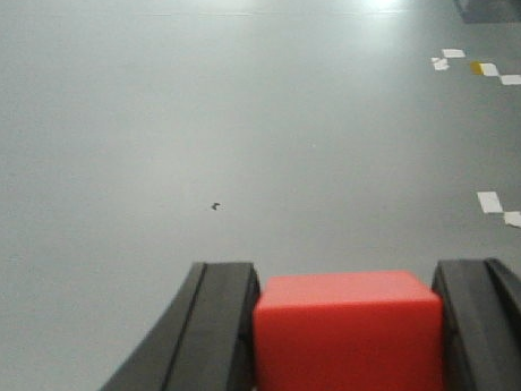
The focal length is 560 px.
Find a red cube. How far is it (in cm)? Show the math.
Position in the image: (349, 364)
Opposite edges: (256, 359), (441, 353)
Apparent span = sqrt((441 - 256)^2 + (359 - 353)^2) = 185 px
Actual span ≈ 3.4 cm
Depth = focal length * actual span / apparent span = 560 * 3.4 / 185 = 10.3 cm
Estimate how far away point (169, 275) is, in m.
1.254
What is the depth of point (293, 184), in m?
1.452
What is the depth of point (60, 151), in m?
1.519
